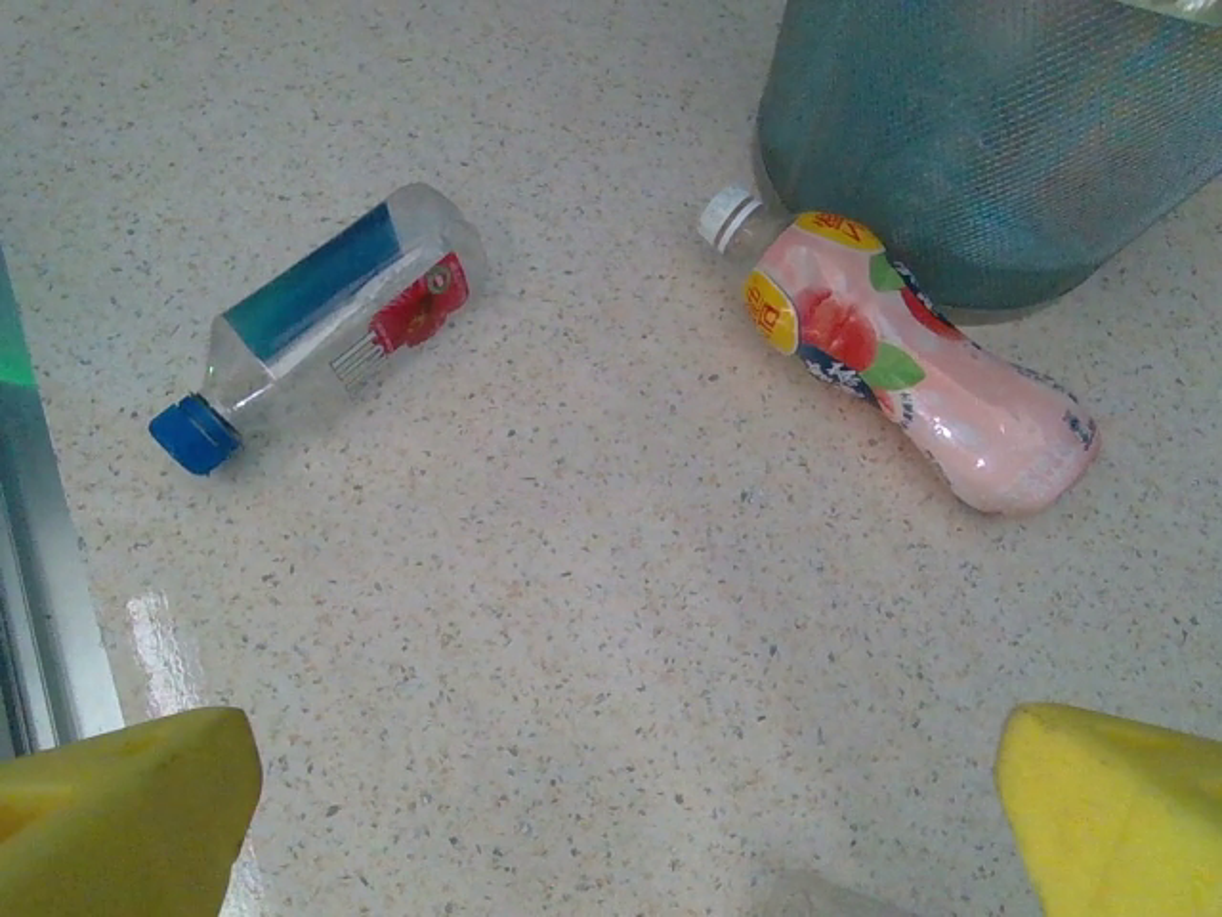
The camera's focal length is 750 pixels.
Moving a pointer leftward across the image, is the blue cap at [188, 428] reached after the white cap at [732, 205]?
yes
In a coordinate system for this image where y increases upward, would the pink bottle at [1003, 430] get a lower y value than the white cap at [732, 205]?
yes
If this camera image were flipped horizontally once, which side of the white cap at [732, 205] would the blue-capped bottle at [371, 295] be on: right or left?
right
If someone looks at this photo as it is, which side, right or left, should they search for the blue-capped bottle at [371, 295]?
left
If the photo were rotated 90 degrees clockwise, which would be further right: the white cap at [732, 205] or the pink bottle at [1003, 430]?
the white cap
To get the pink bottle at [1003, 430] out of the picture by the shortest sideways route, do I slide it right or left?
right
